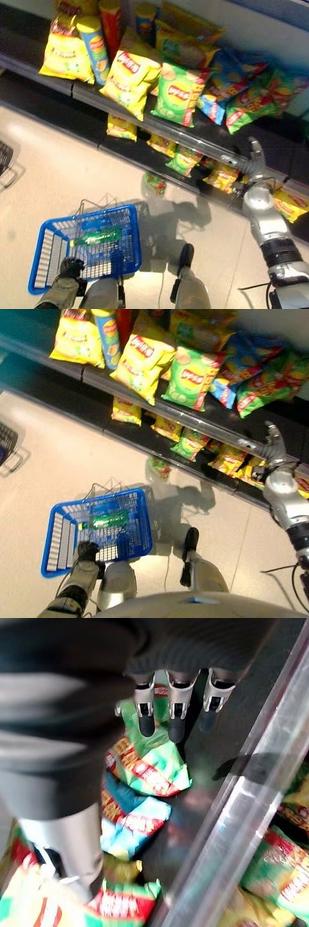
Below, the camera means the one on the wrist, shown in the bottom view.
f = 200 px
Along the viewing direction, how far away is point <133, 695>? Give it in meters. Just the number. 0.065
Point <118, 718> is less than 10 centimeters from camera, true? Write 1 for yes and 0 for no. 1
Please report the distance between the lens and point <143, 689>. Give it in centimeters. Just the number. 14.1
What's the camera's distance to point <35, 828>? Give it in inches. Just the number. 2.4
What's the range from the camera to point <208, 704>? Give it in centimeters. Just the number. 15.3
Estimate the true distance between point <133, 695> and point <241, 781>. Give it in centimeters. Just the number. 15.1
